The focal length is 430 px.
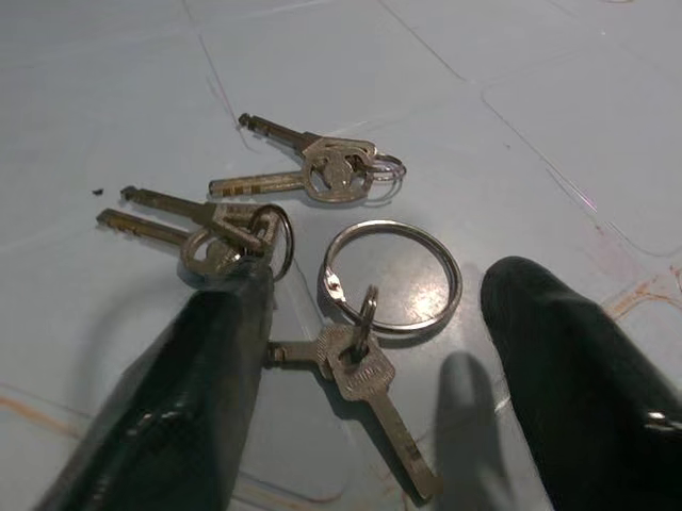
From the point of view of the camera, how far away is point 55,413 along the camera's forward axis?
3.86 inches

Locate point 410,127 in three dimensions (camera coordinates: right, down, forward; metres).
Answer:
(0.030, -0.051, 0.180)

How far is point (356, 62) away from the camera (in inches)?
8.19

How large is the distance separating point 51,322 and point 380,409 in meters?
0.087

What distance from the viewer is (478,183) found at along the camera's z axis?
0.161 m

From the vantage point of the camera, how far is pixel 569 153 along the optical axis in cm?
17.8

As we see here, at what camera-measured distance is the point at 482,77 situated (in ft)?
0.692

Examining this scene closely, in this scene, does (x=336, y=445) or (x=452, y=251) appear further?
(x=452, y=251)

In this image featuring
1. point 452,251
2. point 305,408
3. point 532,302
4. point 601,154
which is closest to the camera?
point 532,302

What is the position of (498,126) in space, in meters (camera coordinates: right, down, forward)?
(0.069, -0.054, 0.187)

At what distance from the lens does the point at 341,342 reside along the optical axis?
10.5 cm

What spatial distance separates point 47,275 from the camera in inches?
4.80

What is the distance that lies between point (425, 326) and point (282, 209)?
0.061 m

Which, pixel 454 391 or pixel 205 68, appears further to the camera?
pixel 205 68

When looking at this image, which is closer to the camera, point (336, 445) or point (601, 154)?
point (336, 445)

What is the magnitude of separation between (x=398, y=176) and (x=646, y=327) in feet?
0.297

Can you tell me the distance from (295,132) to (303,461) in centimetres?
11.3

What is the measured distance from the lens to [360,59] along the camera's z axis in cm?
21.0

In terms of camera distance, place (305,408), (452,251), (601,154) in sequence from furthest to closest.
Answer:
1. (601,154)
2. (452,251)
3. (305,408)

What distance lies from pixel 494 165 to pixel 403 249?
6.1 cm

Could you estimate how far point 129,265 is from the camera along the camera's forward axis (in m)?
0.126

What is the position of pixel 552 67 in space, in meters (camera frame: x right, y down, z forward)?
(0.110, -0.095, 0.223)

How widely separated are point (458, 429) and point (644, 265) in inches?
3.62
